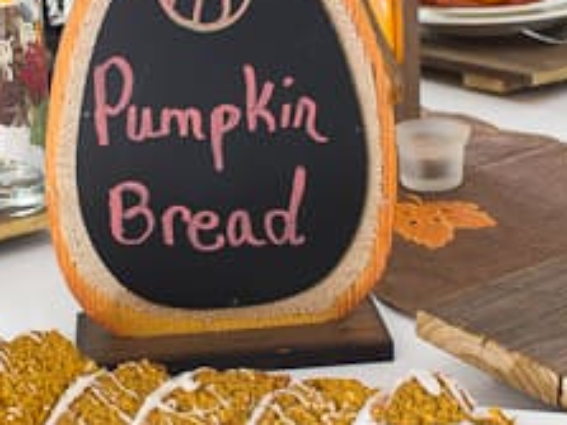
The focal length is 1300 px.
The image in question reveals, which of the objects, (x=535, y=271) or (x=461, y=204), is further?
(x=461, y=204)

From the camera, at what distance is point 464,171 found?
42.4 inches

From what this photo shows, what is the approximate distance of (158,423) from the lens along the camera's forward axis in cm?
61

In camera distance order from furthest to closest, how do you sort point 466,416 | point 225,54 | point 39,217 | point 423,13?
point 423,13 → point 39,217 → point 225,54 → point 466,416

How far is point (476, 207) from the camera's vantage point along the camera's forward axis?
1003mm

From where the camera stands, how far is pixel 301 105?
30.5 inches

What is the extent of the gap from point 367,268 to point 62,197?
0.19 metres

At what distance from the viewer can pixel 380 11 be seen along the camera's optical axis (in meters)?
1.18

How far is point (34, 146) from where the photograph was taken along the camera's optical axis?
1004mm

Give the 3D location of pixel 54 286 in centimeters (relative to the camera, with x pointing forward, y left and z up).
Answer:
(90, 16, -5)

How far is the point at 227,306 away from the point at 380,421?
21 centimetres

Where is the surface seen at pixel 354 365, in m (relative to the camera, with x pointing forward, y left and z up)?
(0.77, -0.04, -0.09)

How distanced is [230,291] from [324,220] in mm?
72

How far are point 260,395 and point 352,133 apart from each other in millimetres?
198

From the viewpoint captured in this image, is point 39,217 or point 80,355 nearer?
point 80,355

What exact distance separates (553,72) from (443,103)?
0.11 m

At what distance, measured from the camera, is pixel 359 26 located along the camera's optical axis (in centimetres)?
76

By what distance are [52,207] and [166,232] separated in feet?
0.23

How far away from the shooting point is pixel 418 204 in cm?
101

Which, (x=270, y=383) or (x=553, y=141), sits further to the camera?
(x=553, y=141)

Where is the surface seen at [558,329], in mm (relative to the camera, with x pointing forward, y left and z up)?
(718, -148, -63)

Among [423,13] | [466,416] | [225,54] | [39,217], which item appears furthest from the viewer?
[423,13]

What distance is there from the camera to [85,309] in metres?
0.79
